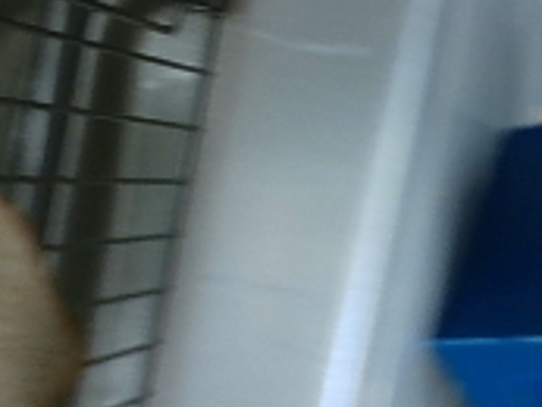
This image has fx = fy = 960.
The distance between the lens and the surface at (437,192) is 0.139 metres.
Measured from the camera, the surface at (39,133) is 0.334 metres away.
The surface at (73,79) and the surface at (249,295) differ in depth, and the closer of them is the surface at (249,295).
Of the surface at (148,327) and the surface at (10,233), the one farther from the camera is the surface at (148,327).
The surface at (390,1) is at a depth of 0.114 metres.
